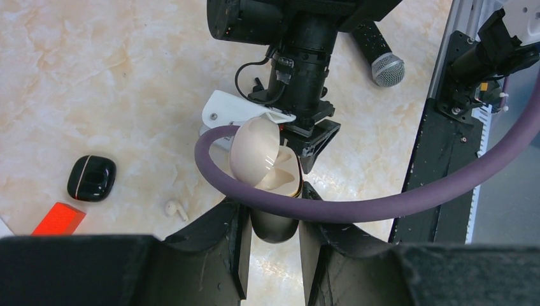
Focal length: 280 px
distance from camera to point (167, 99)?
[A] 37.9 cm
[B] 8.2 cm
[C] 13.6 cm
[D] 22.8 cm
A
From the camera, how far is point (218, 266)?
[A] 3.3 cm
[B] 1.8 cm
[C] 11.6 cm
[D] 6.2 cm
D
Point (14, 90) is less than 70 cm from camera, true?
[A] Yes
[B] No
A
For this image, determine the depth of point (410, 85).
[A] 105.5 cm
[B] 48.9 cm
B
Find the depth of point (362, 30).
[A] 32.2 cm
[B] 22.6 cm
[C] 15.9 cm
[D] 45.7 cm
D
